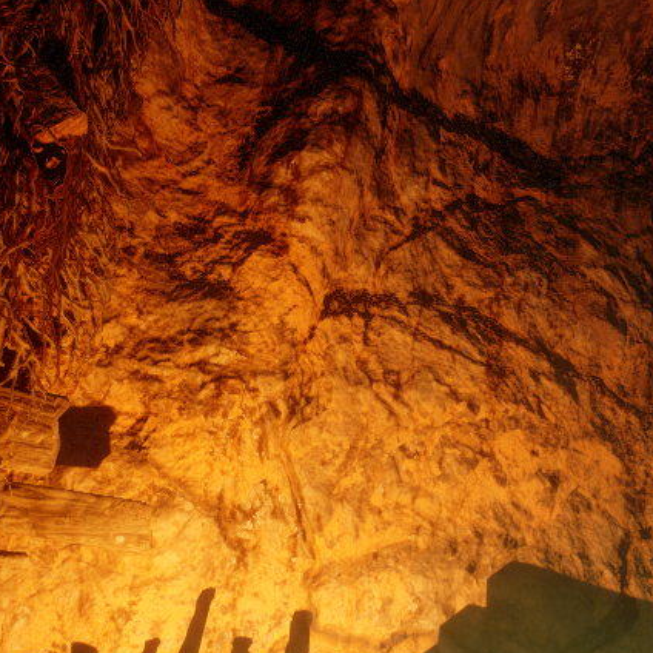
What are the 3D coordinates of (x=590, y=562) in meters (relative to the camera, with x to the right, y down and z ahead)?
(1.31, 1.20, 2.60)

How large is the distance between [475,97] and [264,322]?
177 cm

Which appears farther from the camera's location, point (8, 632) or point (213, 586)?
point (213, 586)

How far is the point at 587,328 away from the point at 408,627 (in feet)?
5.83

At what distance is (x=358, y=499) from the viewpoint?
2303 mm

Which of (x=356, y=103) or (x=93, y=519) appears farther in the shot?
(x=356, y=103)

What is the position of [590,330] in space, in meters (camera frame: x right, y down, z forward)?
(1.36, 0.04, 2.82)

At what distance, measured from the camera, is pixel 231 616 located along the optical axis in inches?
80.6

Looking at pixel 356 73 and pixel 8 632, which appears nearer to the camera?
pixel 8 632

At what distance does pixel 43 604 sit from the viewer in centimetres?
161

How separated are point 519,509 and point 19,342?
236cm

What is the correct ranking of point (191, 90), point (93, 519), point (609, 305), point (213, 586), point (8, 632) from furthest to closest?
1. point (609, 305)
2. point (191, 90)
3. point (213, 586)
4. point (8, 632)
5. point (93, 519)

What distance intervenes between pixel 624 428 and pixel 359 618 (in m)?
1.75

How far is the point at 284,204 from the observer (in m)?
2.03

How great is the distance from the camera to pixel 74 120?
4.37 feet

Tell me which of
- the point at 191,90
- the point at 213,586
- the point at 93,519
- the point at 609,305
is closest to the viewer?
the point at 93,519

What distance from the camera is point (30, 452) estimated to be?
4.64 ft

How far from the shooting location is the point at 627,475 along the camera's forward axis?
9.21 feet

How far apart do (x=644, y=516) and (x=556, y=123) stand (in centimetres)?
219

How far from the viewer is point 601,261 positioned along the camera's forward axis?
2.88 metres

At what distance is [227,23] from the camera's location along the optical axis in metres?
2.18

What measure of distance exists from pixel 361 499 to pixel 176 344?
44.9 inches

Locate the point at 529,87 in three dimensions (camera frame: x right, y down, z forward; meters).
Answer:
(1.08, -1.30, 3.00)
